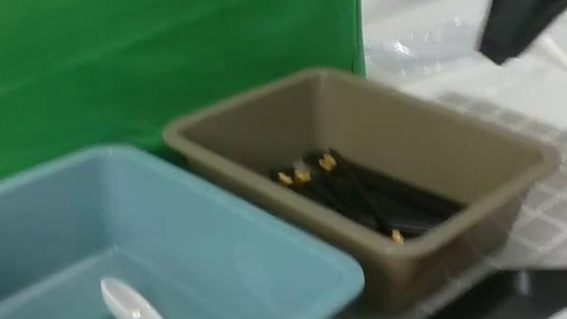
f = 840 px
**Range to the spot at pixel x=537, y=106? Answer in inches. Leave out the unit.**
40.3

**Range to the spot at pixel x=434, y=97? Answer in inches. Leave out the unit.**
41.5

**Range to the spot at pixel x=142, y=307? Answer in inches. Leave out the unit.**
25.9

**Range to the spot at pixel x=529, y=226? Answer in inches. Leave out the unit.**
31.0

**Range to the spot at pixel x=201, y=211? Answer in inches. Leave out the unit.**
26.5

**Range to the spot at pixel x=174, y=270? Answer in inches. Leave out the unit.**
28.1

